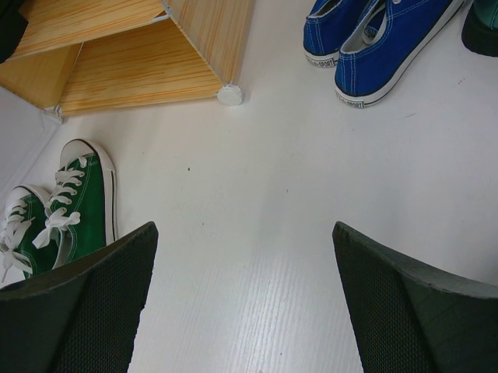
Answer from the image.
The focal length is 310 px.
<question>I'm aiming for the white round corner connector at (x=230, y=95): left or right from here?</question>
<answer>left</answer>
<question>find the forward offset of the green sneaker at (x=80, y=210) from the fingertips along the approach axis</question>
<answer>175 mm</answer>
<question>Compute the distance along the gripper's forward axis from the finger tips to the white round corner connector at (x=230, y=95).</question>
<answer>300 mm</answer>
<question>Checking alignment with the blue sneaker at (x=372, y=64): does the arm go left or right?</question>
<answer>right</answer>
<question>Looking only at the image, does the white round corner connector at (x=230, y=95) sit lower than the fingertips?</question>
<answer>no</answer>
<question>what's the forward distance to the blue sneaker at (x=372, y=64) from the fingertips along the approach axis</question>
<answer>228 mm</answer>
